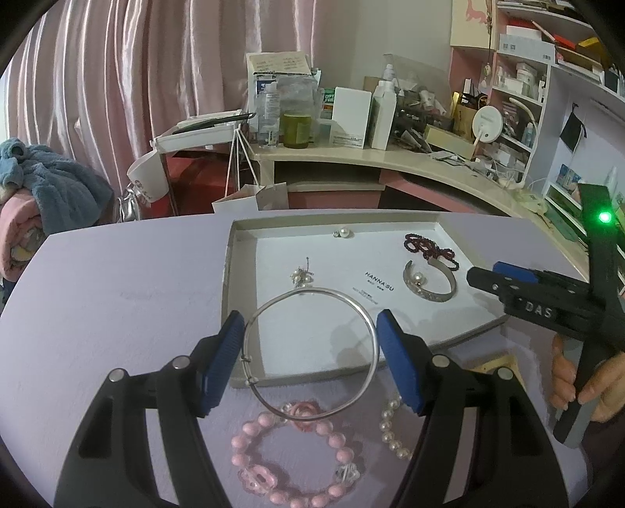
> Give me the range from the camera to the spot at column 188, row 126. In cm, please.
55.5 cm.
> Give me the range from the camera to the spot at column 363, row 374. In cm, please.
17.3 cm.
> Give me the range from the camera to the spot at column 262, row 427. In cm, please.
13.6 cm.
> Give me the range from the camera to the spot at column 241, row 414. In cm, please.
14.3 cm.
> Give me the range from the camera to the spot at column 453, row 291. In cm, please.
23.9 cm.
